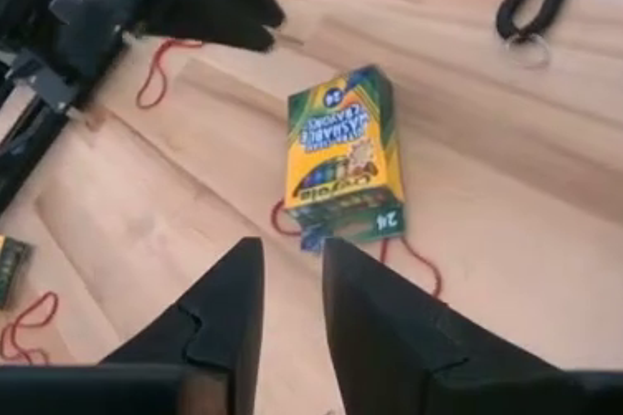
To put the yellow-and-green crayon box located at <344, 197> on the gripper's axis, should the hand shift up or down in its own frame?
down
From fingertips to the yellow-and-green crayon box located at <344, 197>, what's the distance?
22.6 cm
